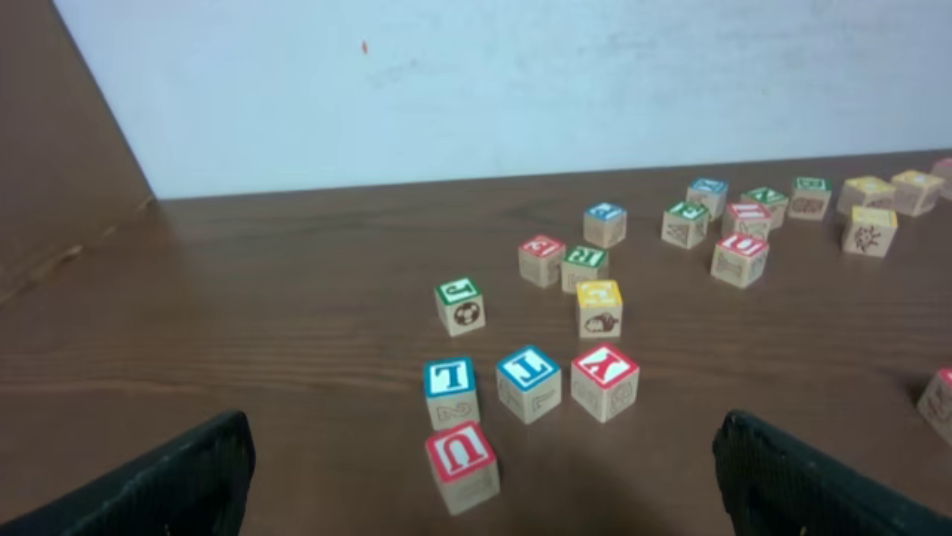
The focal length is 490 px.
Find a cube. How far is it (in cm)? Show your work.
Position in the image: (606, 372)
Edges: (578, 357), (630, 404)
Size in pixels = sqrt((630 - 578)^2 + (404 - 357)^2) = 70 px
True size ≈ 4.3 cm
Depth = focal length * true size / size in pixels = 490 * 4.3 / 70 = 30.1 cm
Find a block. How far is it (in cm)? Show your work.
Position in the image: (461, 454)
Edges: (450, 429), (479, 502)
Size in pixels = sqrt((479 - 450)^2 + (502 - 429)^2) = 79 px
True size ≈ 4.1 cm
Depth = focal length * true size / size in pixels = 490 * 4.1 / 79 = 25.4 cm
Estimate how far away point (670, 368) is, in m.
0.322
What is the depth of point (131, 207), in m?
0.644
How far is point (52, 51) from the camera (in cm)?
54.7
